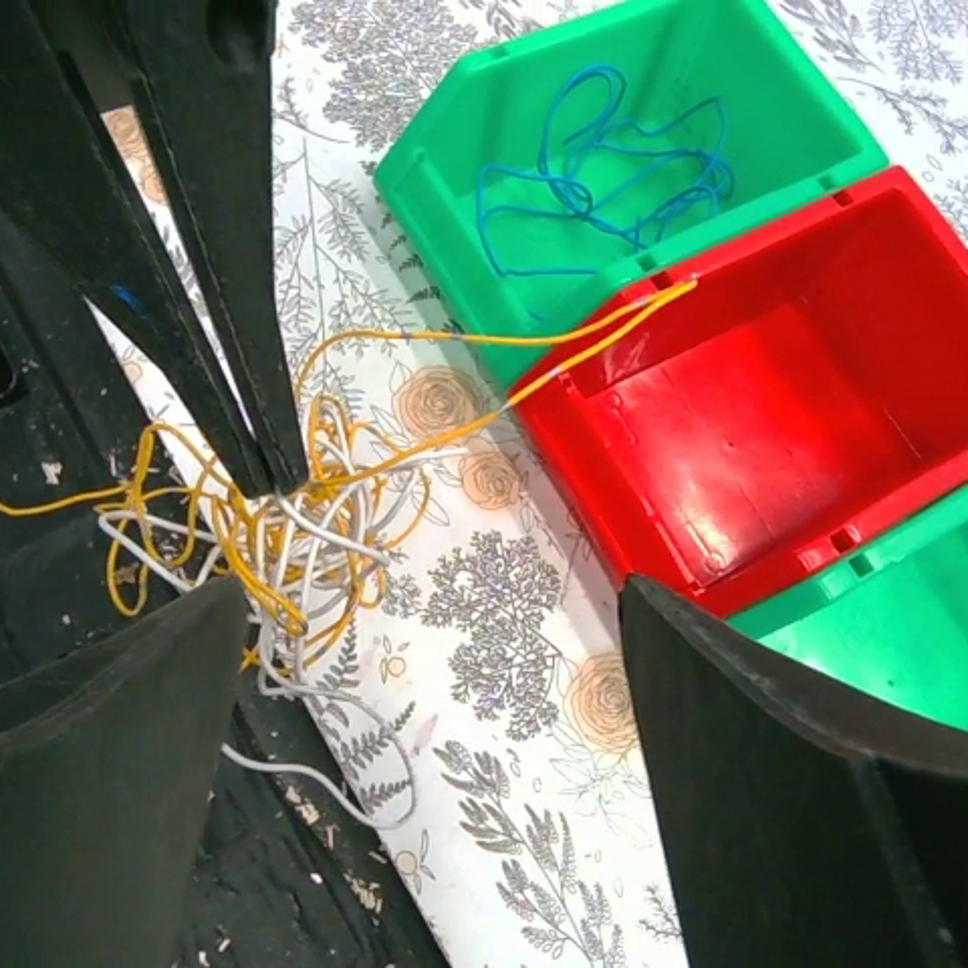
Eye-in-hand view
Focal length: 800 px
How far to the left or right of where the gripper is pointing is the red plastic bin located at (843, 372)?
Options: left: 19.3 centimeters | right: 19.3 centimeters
right: 19.3 centimeters
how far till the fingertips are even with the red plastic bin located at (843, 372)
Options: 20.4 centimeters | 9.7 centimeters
20.4 centimeters
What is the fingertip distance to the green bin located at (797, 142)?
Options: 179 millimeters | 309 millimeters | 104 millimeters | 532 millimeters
309 millimeters
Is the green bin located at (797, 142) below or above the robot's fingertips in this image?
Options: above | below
above
